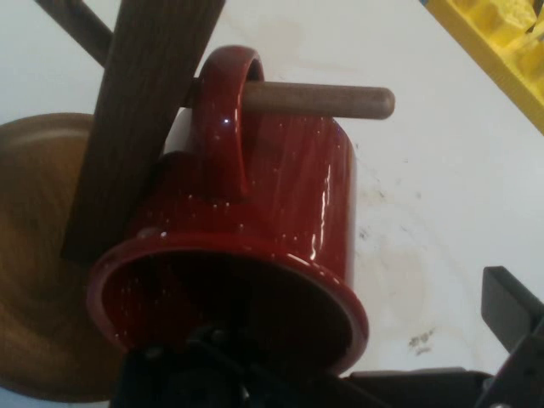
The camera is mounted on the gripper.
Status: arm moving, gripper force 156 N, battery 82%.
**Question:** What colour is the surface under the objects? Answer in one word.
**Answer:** White

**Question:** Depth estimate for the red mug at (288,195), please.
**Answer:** Around 16.5 cm.

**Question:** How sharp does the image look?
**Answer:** The image is slightly soft and grainy, but the main objects are still easy to make out.

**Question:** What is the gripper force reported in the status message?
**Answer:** 156 N

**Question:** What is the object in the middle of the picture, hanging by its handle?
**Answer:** a red mug

